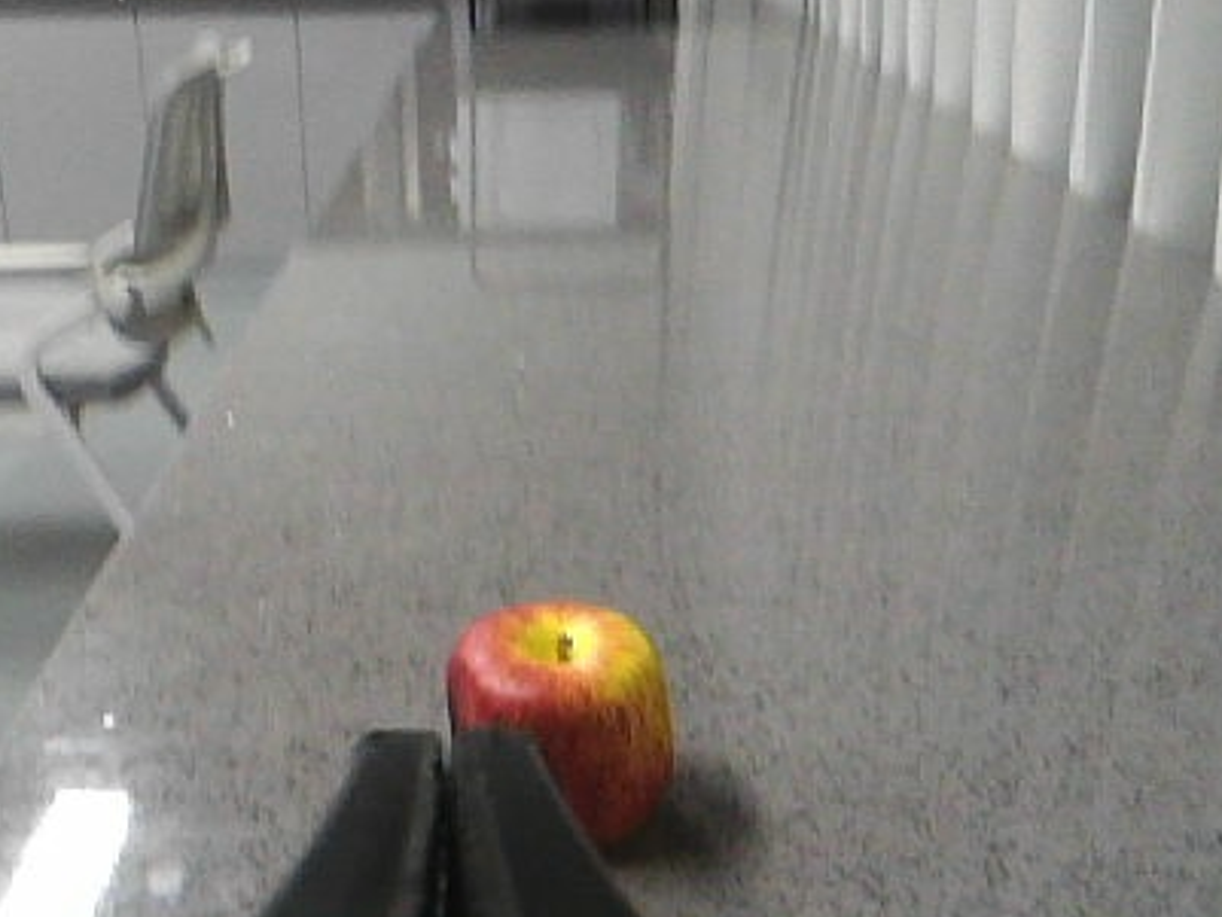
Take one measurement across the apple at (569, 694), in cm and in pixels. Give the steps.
Real span ≈ 7.5 cm
Endpoints: (479, 622), (669, 775)
Apparent span = sqrt((669 - 479)^2 + (775 - 622)^2) = 244 px
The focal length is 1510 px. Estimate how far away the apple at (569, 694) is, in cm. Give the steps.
Distance from the camera = focal length * real span / apparent span = 1510 * 7.5 / 244 = 46.4 cm
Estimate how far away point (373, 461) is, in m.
0.79
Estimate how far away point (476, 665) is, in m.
0.46
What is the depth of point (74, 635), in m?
0.62
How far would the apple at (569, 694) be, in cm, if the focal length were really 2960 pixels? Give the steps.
Distance from the camera = focal length * real span / apparent span = 2960 * 7.5 / 244 = 91.0 cm
